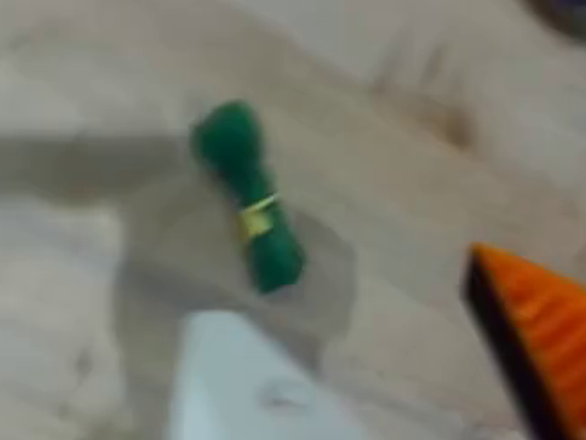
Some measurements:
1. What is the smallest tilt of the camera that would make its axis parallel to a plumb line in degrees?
18°.
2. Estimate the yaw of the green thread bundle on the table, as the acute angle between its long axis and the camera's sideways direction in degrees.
66°.
